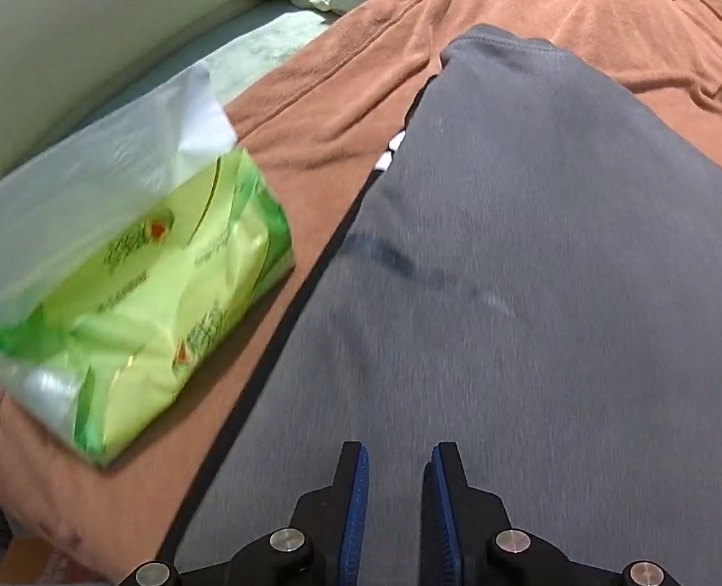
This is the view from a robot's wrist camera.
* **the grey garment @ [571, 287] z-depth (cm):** 15.6
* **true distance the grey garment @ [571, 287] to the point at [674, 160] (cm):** 13.9
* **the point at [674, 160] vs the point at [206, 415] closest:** point at [206, 415]
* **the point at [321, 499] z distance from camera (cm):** 9.2
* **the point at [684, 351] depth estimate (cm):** 14.1
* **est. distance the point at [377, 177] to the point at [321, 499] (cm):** 14.6
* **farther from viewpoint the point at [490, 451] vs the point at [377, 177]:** point at [377, 177]
